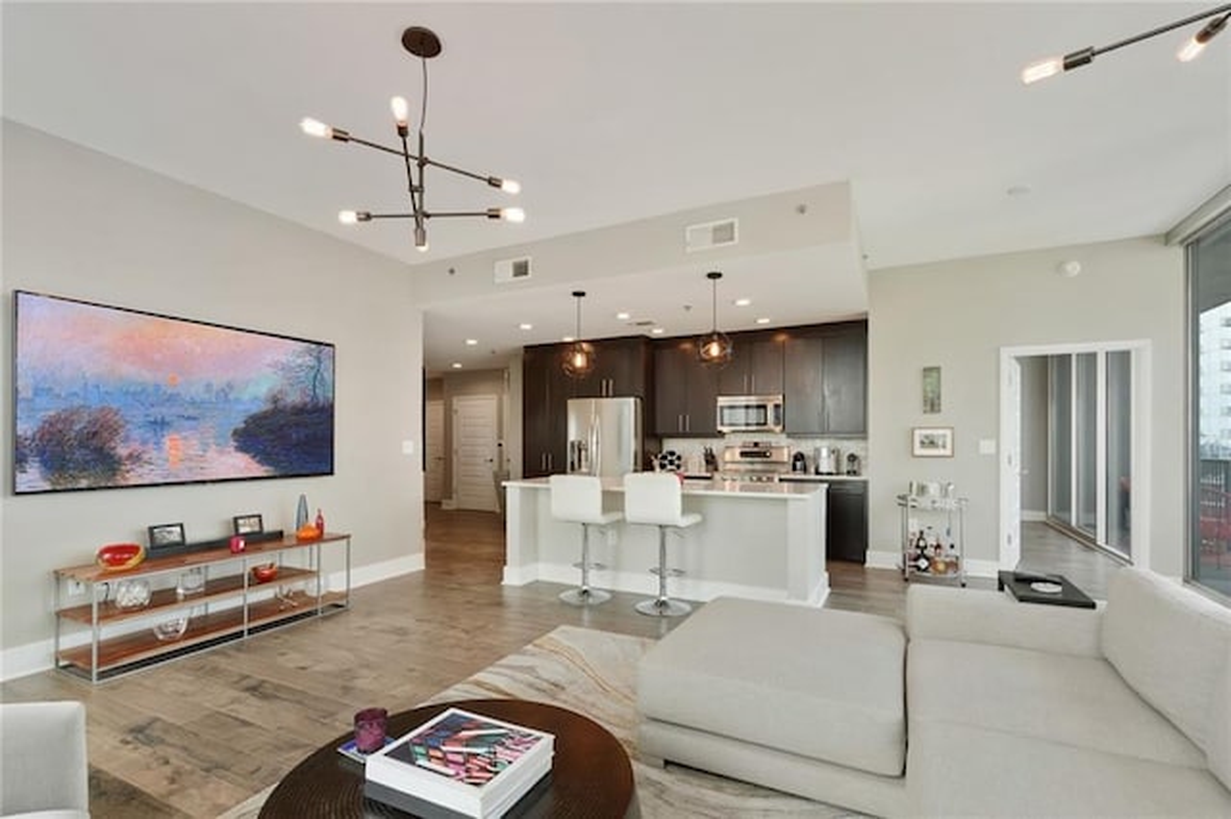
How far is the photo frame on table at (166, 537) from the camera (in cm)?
383.2
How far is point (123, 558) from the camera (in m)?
3.421
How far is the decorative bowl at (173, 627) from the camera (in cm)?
362.9
